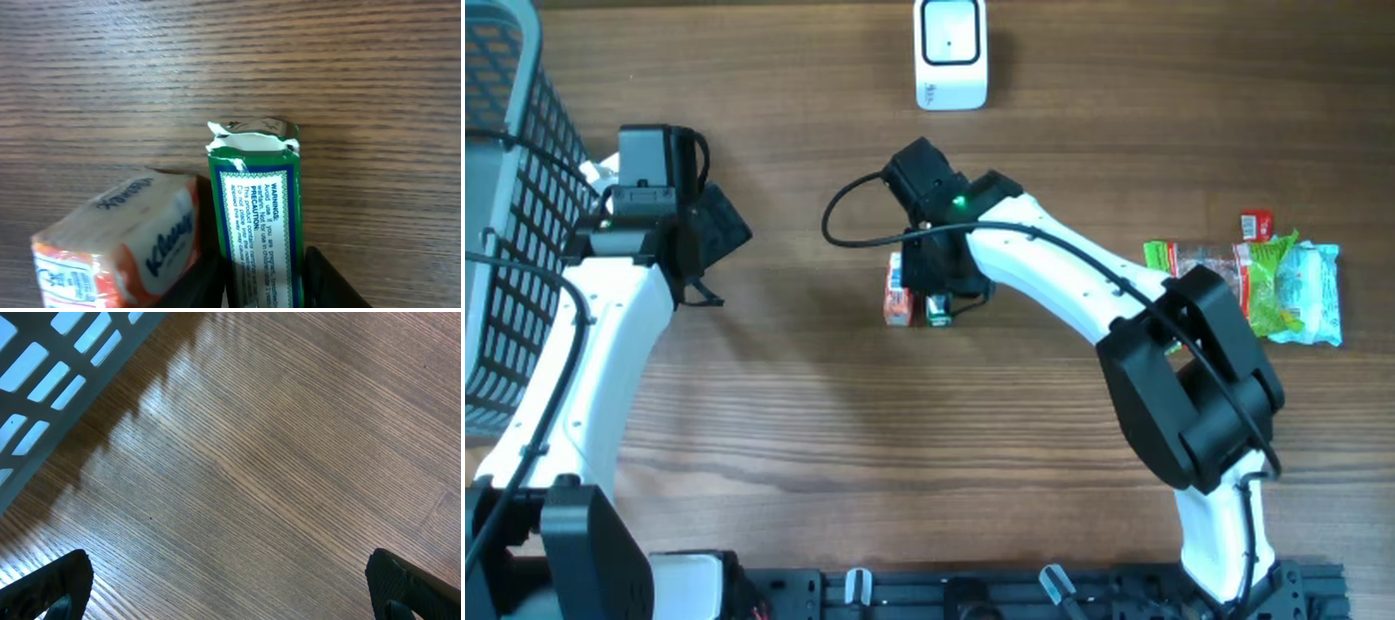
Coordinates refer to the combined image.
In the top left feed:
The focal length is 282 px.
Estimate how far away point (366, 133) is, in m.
0.10
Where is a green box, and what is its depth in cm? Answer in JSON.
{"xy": [252, 208], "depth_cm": 7.7}
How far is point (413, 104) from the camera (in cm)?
9.2
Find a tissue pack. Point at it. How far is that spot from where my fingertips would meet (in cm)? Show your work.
Where the fingertips would meet: pixel (262, 258), depth ~ 9.5 cm
Tissue pack: pixel (118, 239), depth ~ 6.9 cm
Ahead = object depth - fingertip depth = 6.9 - 9.5 = -2.6 cm
Right of the fingertips ~ -3.5 cm
Down from the fingertips ~ -1.4 cm
Total distance = sqrt(ahead**2 + right**2 + down**2) = sqrt((-2.6)**2 + (-3.5)**2 + (-1.4)**2) = 4.6 cm
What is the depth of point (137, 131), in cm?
11.1
